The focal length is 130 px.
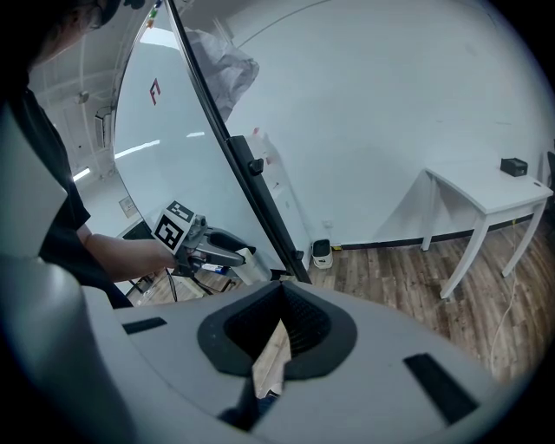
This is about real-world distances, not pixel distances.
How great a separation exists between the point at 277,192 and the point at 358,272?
1.002m

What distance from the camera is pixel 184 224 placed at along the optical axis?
20.9cm

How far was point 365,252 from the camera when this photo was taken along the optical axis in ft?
3.695

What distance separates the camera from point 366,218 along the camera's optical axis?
1.007 m

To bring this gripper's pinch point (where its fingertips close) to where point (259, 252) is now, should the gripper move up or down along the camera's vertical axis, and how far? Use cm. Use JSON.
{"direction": "down", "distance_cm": 3.2}

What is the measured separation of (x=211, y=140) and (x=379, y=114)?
3.299 ft

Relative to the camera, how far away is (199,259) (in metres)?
0.244

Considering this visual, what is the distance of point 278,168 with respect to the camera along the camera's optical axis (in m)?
1.047

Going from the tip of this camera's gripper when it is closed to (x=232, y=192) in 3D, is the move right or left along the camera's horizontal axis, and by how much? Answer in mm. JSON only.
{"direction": "left", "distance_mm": 86}

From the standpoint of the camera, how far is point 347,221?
3.575 feet

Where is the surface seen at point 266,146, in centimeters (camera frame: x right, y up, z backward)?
(-10.3, 58.9, -97.3)

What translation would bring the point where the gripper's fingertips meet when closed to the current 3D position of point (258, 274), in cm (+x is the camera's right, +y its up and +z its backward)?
(-4.3, -8.1, -19.3)

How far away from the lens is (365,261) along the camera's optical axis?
1.061m

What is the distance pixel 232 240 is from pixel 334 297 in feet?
0.925

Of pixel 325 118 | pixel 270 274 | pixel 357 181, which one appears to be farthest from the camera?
pixel 357 181

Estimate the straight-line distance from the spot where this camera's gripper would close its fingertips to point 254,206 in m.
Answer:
0.161

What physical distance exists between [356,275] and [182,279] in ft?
6.222

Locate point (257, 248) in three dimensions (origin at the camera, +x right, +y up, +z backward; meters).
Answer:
(-0.054, -0.074, -0.320)

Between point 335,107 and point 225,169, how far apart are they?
902mm

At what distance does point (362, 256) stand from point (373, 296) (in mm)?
402

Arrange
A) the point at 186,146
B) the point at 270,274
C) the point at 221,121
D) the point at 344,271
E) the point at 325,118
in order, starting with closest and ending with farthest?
the point at 221,121 → the point at 186,146 → the point at 270,274 → the point at 325,118 → the point at 344,271

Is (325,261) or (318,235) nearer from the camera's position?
(325,261)

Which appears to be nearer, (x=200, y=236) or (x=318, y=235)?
(x=200, y=236)

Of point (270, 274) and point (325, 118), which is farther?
point (325, 118)

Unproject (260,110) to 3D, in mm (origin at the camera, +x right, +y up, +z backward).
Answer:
(-145, 834, -831)

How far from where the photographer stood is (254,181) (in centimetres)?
20.5

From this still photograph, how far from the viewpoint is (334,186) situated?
3.173 ft
